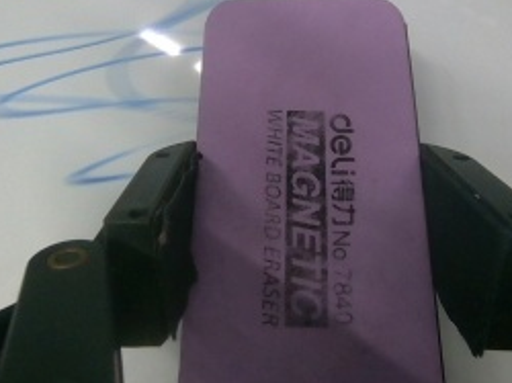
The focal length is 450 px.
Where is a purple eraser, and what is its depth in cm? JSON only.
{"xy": [312, 314], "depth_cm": 7.9}
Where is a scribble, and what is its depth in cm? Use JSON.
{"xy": [19, 76], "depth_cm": 14.3}
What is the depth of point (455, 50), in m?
0.140
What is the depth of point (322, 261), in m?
0.082
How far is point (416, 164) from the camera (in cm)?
8.7
